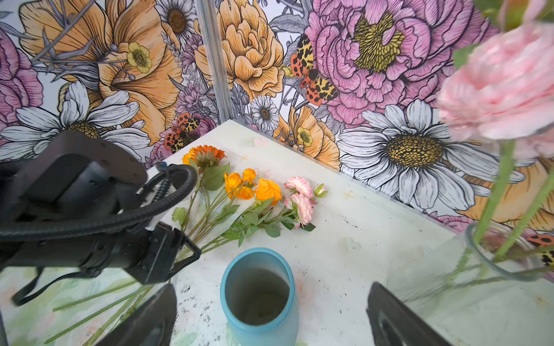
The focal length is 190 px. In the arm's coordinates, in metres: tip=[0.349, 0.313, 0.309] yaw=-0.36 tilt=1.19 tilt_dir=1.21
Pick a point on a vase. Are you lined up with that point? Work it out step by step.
Vase: at (456, 276)
Going straight down, the gripper lands at: (271, 325)
Offset right in the image ≈ 0.243 m
Offset up in the image ≈ 0.054 m
Image right, in the arm's axes = (cos(yaw), sin(yaw)) = (cos(-0.36), sin(-0.36)) = (0.936, -0.352)
Image up, in the arm's axes = (-sin(yaw), cos(yaw)) = (0.352, 0.936)
Move = offset right * image right + offset up * image up = 0.243 * (0.936, -0.352) + 0.054 * (0.352, 0.936) = (0.246, -0.035) m
Target = tip + move = (0.349, 0.313) + (0.246, -0.035) = (0.595, 0.278) m
Length of the move = sqrt(0.246^2 + (-0.035)^2) = 0.248 m
Lined up (within 0.02 m)? 0.248 >= 0.02, so no
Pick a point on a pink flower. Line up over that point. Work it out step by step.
Pink flower: at (497, 95)
Going straight down, the gripper lands at: (271, 325)
Offset right in the image ≈ 0.146 m
Offset up in the image ≈ 0.094 m
Image right, in the arm's axes = (cos(yaw), sin(yaw)) = (cos(-0.36), sin(-0.36)) = (0.936, -0.352)
Image up, in the arm's axes = (-sin(yaw), cos(yaw)) = (0.352, 0.936)
Move = offset right * image right + offset up * image up = 0.146 * (0.936, -0.352) + 0.094 * (0.352, 0.936) = (0.170, 0.037) m
Target = tip + move = (0.349, 0.313) + (0.170, 0.037) = (0.519, 0.350) m
Length of the move = sqrt(0.170^2 + 0.037^2) = 0.174 m
Lined up to begin with (within 0.02 m)? 0.174 >= 0.02, so no
